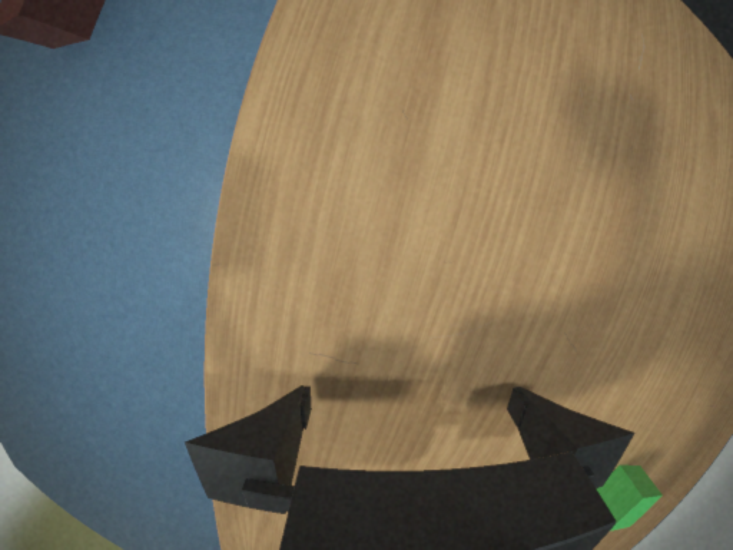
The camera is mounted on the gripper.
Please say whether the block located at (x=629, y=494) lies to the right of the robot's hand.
Yes.
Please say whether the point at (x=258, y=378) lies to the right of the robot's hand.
No.
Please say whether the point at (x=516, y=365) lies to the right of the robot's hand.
Yes.
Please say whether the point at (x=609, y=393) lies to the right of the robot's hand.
Yes.
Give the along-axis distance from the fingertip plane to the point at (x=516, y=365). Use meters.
Around 0.005 meters.
